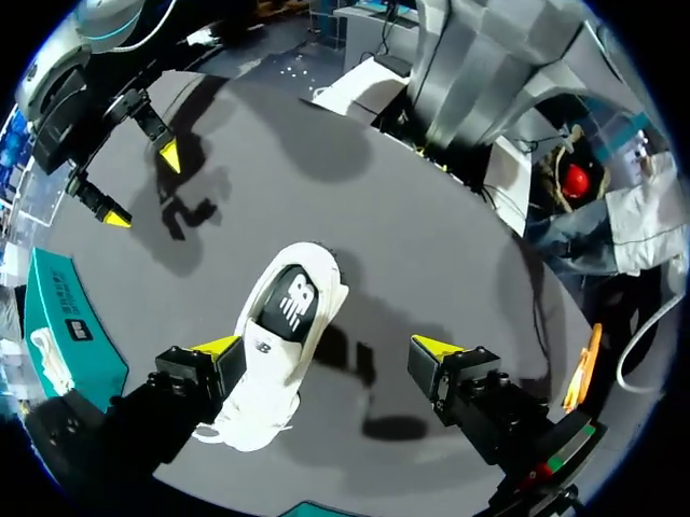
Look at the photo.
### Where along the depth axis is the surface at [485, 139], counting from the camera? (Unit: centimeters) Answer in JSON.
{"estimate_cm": 52.3}

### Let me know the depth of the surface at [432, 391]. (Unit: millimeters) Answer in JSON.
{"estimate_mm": 75}

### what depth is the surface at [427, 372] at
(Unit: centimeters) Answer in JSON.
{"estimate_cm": 8.3}

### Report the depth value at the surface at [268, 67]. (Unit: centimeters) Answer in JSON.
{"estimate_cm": 134.5}

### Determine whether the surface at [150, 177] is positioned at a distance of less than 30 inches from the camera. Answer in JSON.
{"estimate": true}

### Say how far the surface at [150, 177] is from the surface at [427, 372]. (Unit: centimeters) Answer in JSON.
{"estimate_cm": 51.6}

